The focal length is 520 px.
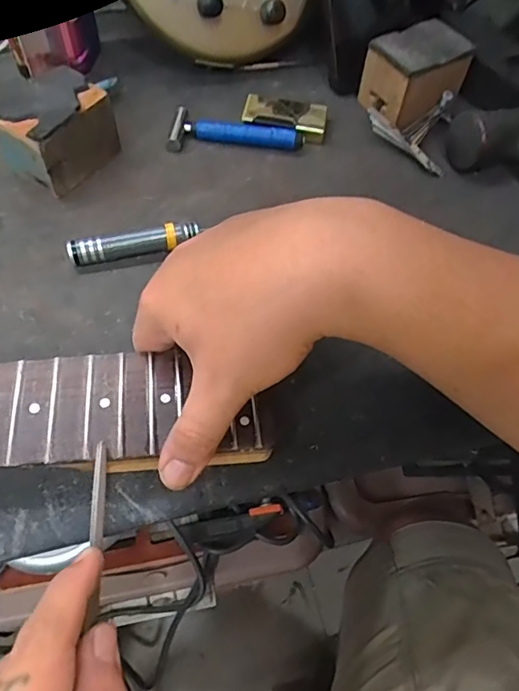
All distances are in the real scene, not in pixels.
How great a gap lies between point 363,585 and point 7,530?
380 mm

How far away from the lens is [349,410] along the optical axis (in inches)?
12.31

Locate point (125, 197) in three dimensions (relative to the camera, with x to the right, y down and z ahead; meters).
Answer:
(-0.101, -0.112, 0.391)

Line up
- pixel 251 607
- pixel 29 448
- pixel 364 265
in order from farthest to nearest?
pixel 251 607 > pixel 29 448 > pixel 364 265

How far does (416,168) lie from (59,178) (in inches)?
10.91

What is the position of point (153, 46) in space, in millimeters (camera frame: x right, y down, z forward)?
(-99, -281, 485)

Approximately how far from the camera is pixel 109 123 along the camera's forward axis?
39.4cm

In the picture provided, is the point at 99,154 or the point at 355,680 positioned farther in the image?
the point at 355,680

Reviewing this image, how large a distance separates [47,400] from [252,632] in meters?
0.810

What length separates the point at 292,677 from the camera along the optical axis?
899 mm

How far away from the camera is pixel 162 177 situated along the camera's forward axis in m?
0.402

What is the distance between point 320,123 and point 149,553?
48.5cm

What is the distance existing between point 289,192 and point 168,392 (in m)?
0.205

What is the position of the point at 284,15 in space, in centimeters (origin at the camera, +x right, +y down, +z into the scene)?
(2.1, -27.8, 43.7)

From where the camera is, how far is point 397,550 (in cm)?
53.1

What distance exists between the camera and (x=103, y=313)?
13.35 inches

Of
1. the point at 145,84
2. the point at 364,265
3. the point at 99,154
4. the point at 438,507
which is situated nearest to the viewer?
the point at 364,265

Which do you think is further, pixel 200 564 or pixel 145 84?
pixel 200 564

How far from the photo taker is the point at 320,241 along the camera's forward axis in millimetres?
222

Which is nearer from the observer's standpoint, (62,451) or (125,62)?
(62,451)

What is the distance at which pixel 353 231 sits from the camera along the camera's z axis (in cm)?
22.3

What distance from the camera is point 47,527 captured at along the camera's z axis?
0.274 m

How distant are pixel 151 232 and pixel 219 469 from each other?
0.555 feet
